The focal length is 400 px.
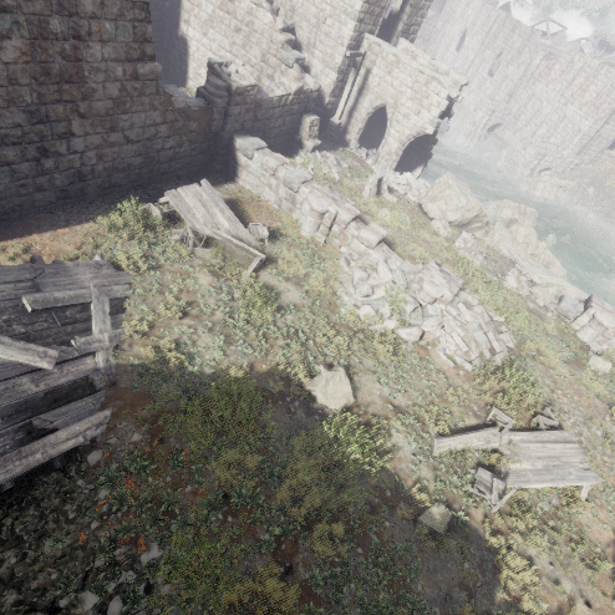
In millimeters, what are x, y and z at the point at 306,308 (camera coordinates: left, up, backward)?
(9, 8, -11373)

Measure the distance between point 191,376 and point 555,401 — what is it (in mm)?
10196

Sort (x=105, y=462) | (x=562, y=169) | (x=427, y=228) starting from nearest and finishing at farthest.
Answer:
(x=105, y=462)
(x=427, y=228)
(x=562, y=169)

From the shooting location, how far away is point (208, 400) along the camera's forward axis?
338 inches

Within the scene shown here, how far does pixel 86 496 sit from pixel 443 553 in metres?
6.46

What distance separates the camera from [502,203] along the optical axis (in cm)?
2752

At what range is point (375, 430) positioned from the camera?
8.54 meters

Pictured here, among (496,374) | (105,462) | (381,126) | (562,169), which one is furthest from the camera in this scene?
(562,169)

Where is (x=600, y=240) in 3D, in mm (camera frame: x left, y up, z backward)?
(-23132, 5308, -30820)

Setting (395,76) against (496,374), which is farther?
(395,76)

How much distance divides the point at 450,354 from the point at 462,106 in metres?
48.4

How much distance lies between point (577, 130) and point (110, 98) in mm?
40666

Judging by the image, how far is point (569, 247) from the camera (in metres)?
28.0

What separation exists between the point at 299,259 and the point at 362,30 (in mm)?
14717

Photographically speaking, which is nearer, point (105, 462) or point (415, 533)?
point (105, 462)

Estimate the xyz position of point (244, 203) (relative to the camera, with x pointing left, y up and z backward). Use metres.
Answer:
(2.31, 3.87, -14.60)

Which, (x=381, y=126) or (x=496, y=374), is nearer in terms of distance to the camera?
(x=496, y=374)

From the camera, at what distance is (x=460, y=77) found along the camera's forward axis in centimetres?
2052

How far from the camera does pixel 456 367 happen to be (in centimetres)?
1137

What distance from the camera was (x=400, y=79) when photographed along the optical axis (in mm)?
19600

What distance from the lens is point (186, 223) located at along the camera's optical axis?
1270cm

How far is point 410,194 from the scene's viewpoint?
20.0m

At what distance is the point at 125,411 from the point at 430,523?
6.29 metres
